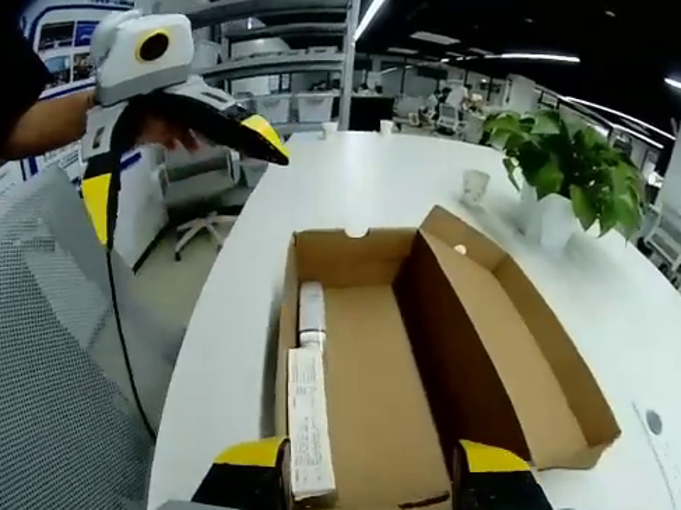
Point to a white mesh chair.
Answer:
(23, 366)

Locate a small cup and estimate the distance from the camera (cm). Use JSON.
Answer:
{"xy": [474, 187], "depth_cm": 65.3}

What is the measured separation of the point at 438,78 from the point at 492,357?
6854mm

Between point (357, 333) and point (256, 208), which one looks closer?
point (357, 333)

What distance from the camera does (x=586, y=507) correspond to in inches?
4.75

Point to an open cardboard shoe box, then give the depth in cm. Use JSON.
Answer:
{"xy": [386, 352], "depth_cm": 29.8}

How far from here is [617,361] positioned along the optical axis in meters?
0.267

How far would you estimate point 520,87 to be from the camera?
479.3 cm

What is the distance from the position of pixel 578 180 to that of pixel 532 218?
14.9 centimetres

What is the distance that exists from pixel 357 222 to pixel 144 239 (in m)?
1.980

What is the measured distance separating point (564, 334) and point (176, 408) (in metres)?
0.432

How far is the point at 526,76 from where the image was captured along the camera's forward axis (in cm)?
456.3

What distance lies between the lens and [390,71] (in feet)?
17.826

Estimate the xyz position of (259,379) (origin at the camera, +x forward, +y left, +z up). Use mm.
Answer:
(272, 85, -122)

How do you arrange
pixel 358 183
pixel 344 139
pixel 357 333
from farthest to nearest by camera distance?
pixel 344 139 > pixel 358 183 > pixel 357 333

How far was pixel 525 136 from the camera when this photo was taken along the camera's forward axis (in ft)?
1.547

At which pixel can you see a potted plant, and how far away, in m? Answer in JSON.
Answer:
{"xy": [568, 171], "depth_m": 0.406}

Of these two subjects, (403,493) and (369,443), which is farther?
(369,443)

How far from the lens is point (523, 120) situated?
1.568 feet

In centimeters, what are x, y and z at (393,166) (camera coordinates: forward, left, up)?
(90.7, -16.2, 28.6)

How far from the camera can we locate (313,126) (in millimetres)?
2077
